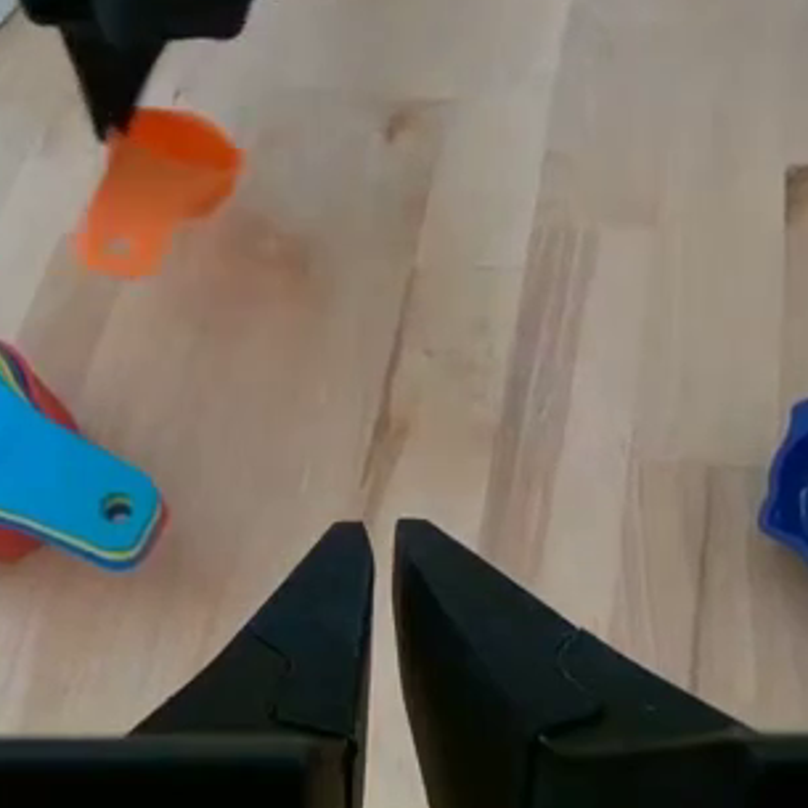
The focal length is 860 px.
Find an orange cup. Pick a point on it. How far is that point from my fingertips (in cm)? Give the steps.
Where the fingertips would meet: pixel (386, 570), depth ≈ 11.0 cm
Orange cup: pixel (173, 170), depth ≈ 37.8 cm
Forward = object depth - fingertip depth = 37.8 - 11.0 = 26.8 cm
Right of the fingertips ≈ -6.9 cm
Down from the fingertips ≈ -12.9 cm
Straight-line distance = sqrt(forward^2 + right^2 + down^2) = sqrt(26.8^2 + (-6.9)^2 + (-12.9)^2) = 30.5 cm
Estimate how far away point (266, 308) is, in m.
0.38
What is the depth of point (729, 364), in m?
0.30
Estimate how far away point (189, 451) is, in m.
0.35
